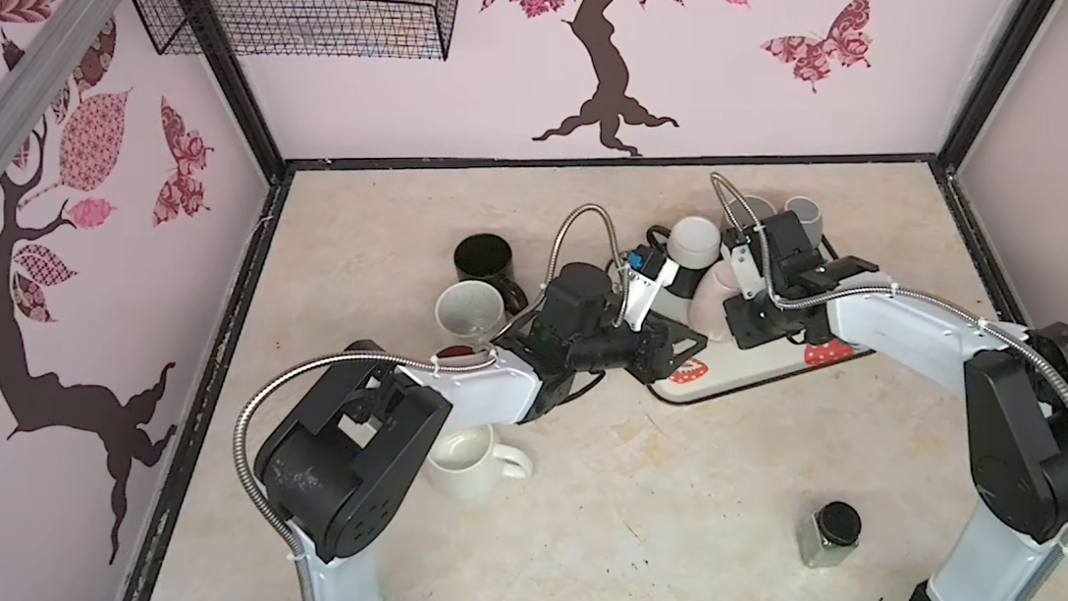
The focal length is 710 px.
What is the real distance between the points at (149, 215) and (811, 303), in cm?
83.1
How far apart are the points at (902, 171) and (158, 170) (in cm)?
115.2
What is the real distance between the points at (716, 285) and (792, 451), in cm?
23.3
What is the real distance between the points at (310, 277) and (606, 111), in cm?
54.3
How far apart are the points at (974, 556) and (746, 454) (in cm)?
34.1
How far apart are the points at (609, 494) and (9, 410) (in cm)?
63.6
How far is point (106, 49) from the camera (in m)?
0.837
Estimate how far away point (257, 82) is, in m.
1.125
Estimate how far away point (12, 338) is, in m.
0.711
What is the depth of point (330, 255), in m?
1.108
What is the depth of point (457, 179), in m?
1.207
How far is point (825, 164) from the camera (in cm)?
121.6
